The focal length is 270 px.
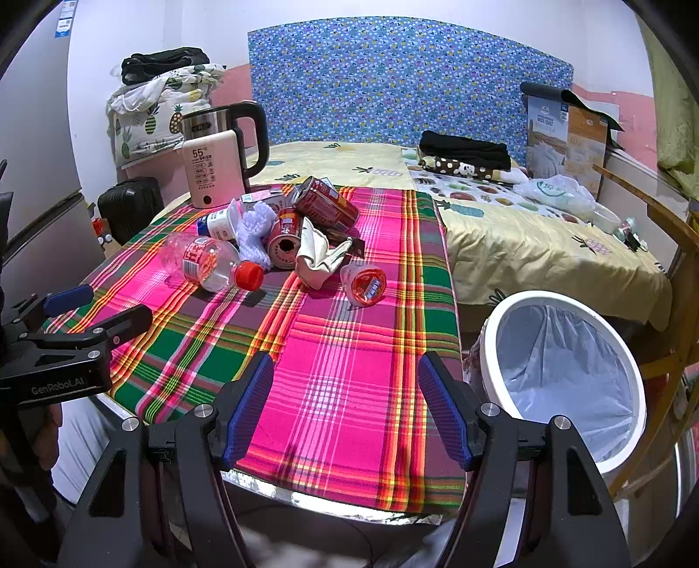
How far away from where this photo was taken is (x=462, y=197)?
78.1 cm

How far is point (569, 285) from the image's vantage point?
22.09 inches

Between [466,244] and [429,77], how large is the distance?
1.13 m

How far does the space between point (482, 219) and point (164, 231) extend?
0.77 meters

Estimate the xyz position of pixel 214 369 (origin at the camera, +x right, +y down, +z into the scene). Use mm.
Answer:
(-112, 70, 212)

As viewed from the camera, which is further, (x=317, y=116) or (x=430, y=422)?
(x=317, y=116)

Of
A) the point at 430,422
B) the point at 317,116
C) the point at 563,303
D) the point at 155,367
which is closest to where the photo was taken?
the point at 430,422

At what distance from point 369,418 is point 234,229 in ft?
1.02

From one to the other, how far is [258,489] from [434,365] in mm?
143

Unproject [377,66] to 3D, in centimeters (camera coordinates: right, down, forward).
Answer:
(19.2, -120.3, 106.8)

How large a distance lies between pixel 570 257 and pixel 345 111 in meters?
1.32

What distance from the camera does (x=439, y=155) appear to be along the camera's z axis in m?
1.02

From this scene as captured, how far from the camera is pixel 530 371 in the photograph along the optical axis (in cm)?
32.5

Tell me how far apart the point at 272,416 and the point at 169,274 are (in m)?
0.27

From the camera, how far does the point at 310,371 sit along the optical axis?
215mm

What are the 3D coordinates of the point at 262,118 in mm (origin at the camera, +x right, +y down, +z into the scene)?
(-165, -355, 460)

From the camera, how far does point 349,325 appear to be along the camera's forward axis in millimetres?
256

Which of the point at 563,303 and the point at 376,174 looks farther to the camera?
the point at 376,174

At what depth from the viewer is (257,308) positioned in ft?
0.90

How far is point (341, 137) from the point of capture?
1.38m

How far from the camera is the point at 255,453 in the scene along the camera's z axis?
0.506ft

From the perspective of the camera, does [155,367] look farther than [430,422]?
Yes

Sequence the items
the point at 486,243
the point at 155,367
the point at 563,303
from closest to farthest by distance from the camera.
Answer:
1. the point at 155,367
2. the point at 563,303
3. the point at 486,243
